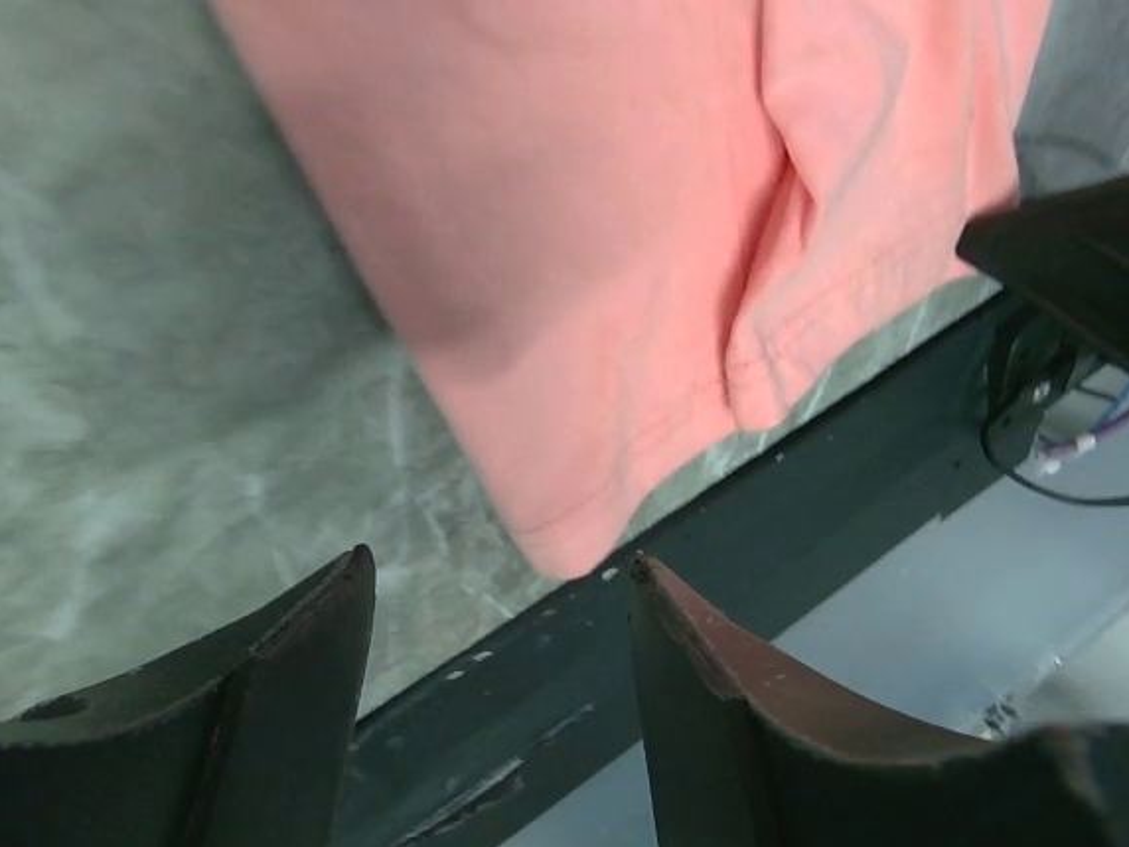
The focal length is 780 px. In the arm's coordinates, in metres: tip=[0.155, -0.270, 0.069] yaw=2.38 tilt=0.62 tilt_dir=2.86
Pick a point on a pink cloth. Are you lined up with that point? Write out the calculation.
Pink cloth: pixel (622, 218)
Where the gripper would land, going straight down: (378, 430)
Gap right in the image ≈ 0.068 m
Gap up in the image ≈ 0.043 m
Image right, in the arm's axes = (cos(yaw), sin(yaw)) = (cos(2.38), sin(2.38)) = (-0.724, 0.690)
Image up, in the arm's axes = (-sin(yaw), cos(yaw)) = (-0.690, -0.724)
Move = gap right · image right + gap up · image up = 0.068 · (-0.724, 0.690) + 0.043 · (-0.690, -0.724) = (-0.079, 0.016) m
Target = tip + move = (0.155, -0.270) + (-0.079, 0.016) = (0.076, -0.254) m
Length of the move = √((-0.079)² + 0.016²) = 0.081 m
Lined up (within 0.02 m)? 0.081 ≥ 0.02, so no
